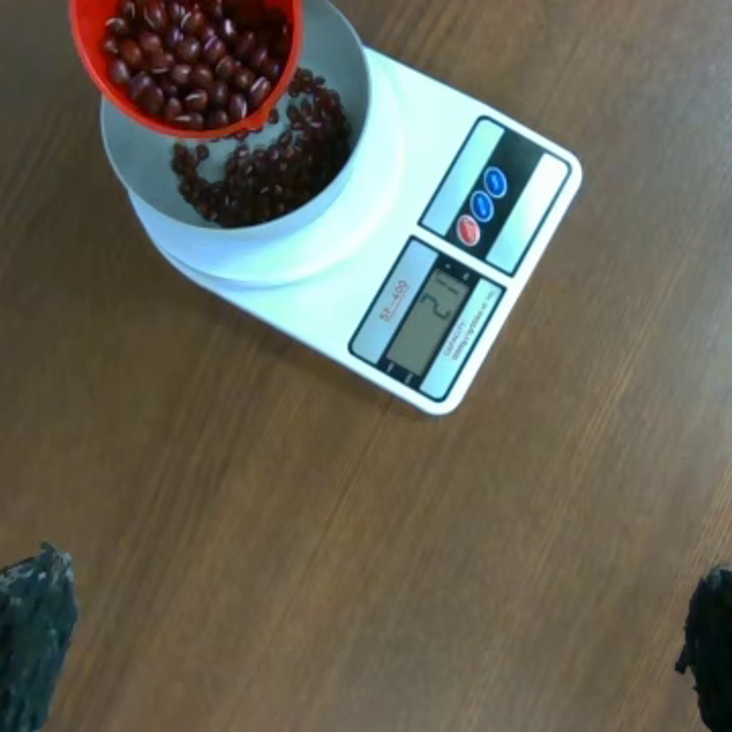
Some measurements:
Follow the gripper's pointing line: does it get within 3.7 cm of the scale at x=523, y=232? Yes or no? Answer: No
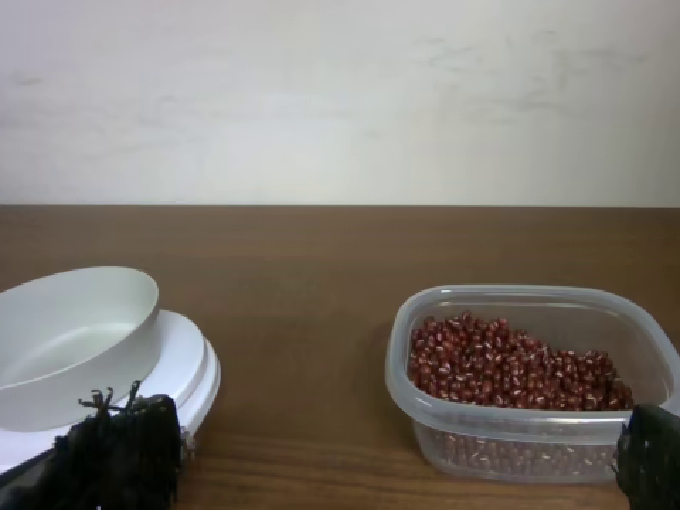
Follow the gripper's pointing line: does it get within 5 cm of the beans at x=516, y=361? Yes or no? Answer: No
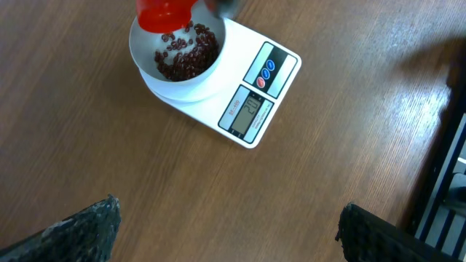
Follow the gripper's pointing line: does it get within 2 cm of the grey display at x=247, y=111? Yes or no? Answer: No
